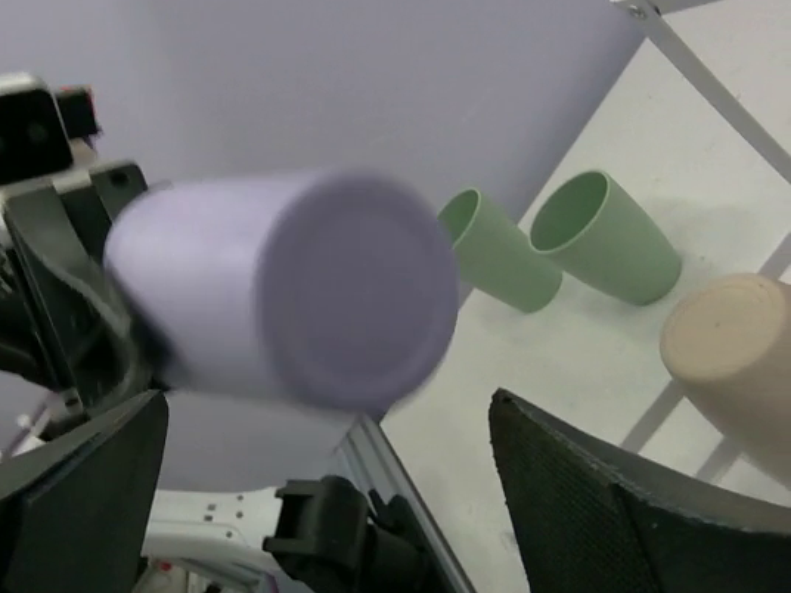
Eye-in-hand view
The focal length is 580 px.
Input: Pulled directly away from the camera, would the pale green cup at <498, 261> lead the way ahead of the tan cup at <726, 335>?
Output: yes
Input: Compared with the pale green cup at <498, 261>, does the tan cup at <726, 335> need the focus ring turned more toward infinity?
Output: no
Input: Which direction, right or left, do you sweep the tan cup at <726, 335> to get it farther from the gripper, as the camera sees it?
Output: right
